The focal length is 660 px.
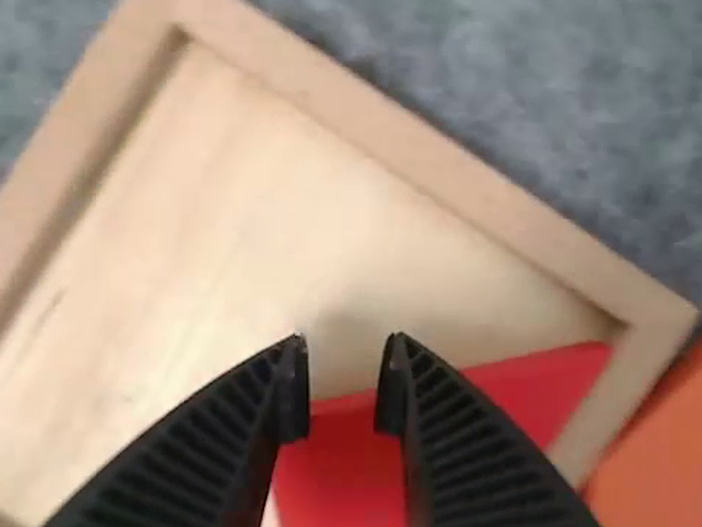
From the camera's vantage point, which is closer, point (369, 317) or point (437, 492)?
point (437, 492)

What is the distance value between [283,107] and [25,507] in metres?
0.098

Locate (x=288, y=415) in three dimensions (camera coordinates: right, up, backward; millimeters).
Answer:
(-11, -26, -114)

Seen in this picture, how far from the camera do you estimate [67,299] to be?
0.134 m

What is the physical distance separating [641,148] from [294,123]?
0.237 feet

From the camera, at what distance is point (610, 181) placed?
140 mm

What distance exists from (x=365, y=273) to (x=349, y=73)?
0.040 metres

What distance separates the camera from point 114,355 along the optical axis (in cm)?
13.5

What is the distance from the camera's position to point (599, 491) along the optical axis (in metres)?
0.139

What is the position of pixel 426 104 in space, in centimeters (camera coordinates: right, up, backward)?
(1.6, 3.3, -13.6)

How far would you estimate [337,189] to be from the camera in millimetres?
133

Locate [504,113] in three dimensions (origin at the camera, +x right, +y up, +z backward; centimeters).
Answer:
(3.2, 3.1, -13.7)

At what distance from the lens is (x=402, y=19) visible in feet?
0.440

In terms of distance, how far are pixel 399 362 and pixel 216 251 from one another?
4.5 cm

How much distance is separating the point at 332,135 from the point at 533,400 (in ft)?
0.218

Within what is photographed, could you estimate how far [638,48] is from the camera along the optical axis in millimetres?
137

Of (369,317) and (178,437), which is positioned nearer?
(178,437)

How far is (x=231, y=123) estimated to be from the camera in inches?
5.16

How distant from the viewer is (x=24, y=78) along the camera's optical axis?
131mm

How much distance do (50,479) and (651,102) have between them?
5.78 inches

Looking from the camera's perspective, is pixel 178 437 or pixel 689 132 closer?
pixel 178 437
